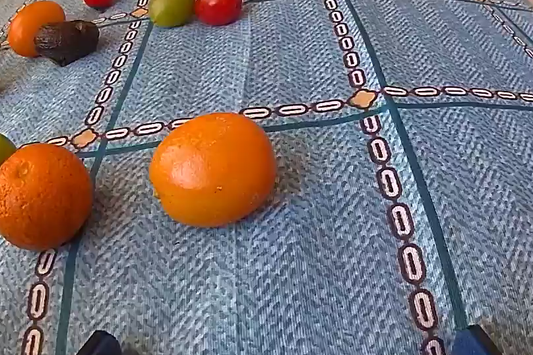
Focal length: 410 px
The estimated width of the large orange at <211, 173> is 3.9 cm.
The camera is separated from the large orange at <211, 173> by 11.8 cm.
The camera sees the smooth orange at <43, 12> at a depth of 20.0 cm.
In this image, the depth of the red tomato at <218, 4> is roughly 21.1 cm.
